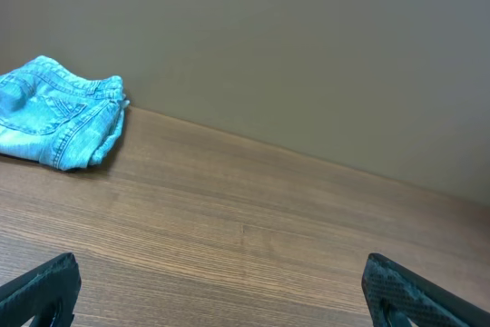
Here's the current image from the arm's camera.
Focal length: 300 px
Need depth of the blue garment located at (x=36, y=113) from the camera. Round it. Write numbers in words.
Seventeen inches.
For the next grasp on the blue garment located at (x=36, y=113), shift left or shift right?
Left.
